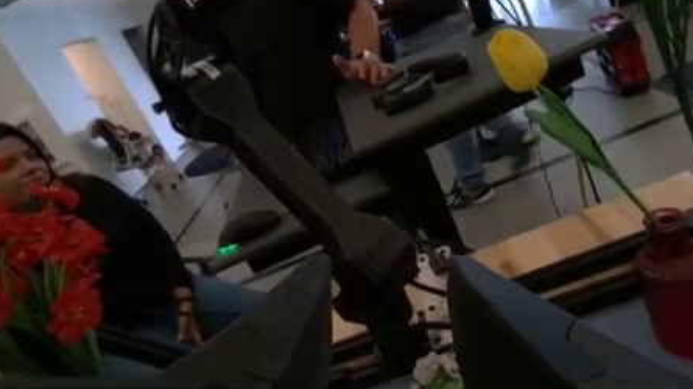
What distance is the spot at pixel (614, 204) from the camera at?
64.4 cm

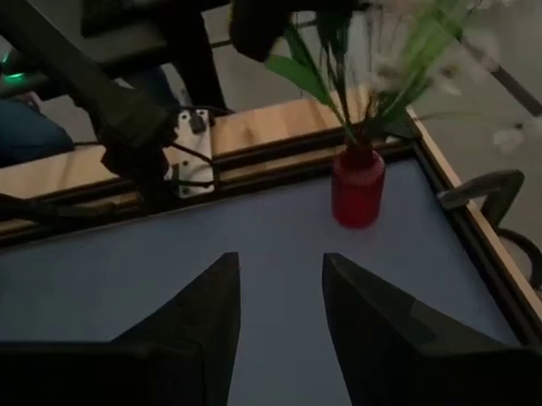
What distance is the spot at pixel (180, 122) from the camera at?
60.4 cm

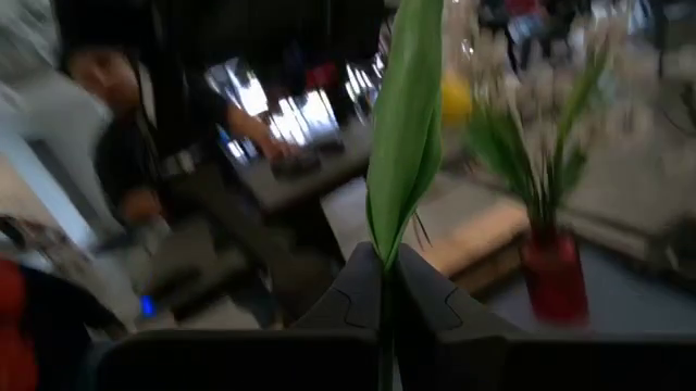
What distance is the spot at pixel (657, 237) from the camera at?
41.1 cm

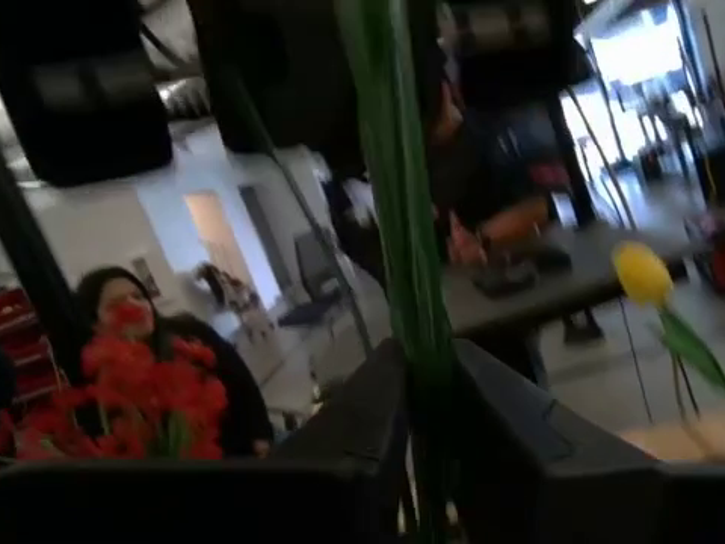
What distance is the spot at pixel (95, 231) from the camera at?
460.0 cm

